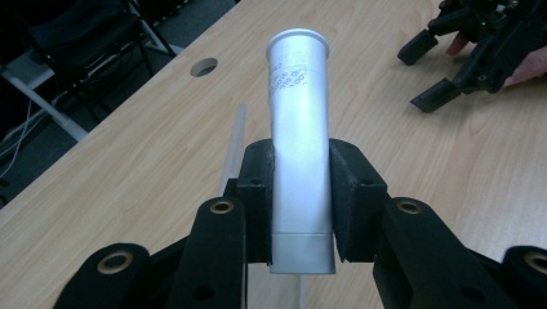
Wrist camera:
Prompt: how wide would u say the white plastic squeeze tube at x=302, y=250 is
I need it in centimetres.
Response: That'd be about 1.9 cm.

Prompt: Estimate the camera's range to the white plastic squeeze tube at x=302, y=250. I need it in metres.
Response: The camera is 0.089 m from the white plastic squeeze tube at x=302, y=250.

